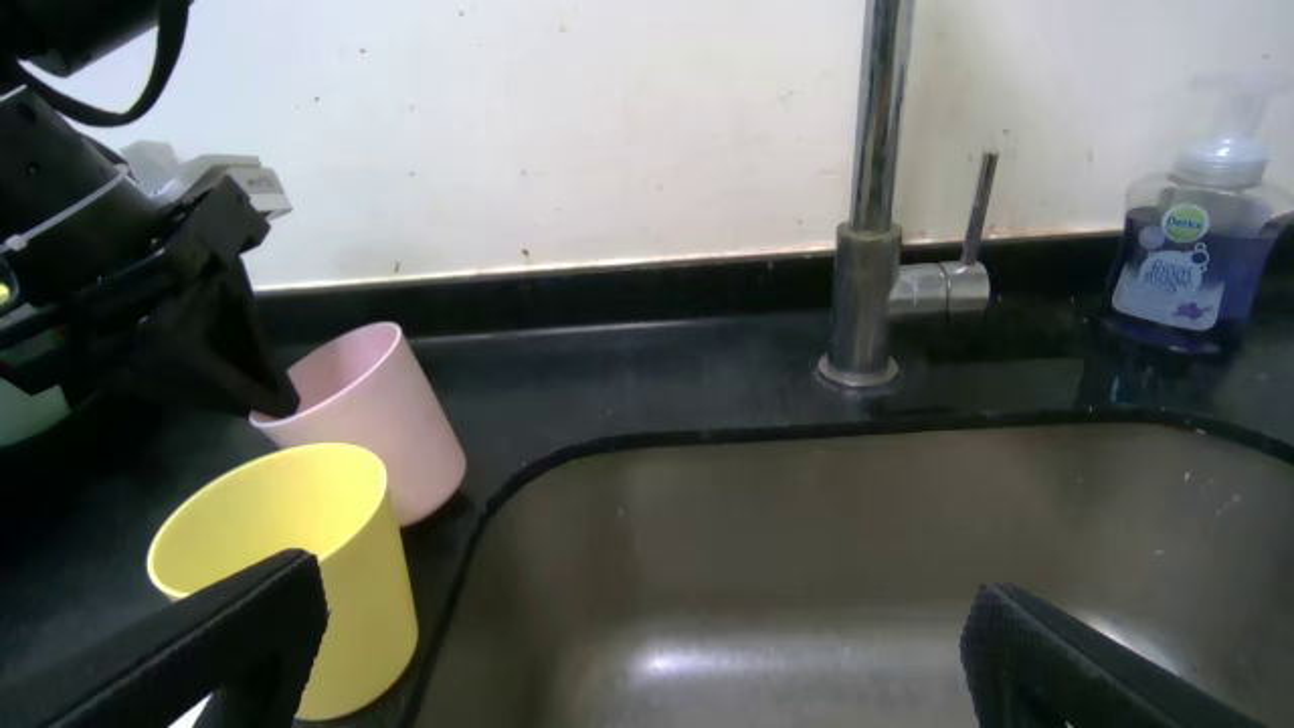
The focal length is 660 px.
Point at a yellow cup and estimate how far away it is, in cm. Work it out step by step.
Pixel: (304, 498)
Opposite edges: (219, 478), (411, 655)
Span in pixels = √((411 − 219)² + (655 − 478)²) = 261 px
Actual span ≈ 9.9 cm
Depth = focal length × actual span ÷ span in pixels = 660 × 9.9 ÷ 261 = 25.0 cm
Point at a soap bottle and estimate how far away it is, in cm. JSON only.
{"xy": [1210, 215], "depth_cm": 39.8}
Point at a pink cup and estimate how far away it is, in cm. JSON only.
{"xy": [371, 407], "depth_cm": 29.0}
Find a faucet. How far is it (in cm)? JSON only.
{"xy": [882, 290], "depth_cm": 38.5}
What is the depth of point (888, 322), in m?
0.40
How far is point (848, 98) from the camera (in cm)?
43.6
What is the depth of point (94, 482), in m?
0.39
